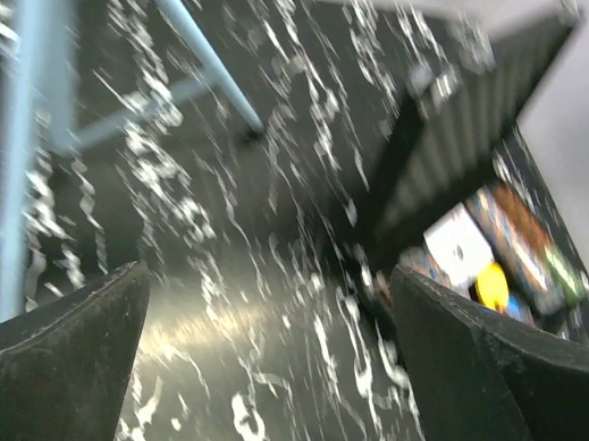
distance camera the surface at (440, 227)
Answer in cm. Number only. 53.5
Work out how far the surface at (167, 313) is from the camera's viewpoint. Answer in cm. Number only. 39.1
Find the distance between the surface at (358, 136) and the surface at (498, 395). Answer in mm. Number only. 515
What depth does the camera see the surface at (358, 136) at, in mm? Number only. 575
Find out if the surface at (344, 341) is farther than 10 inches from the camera yes
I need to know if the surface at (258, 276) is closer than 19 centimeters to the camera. no
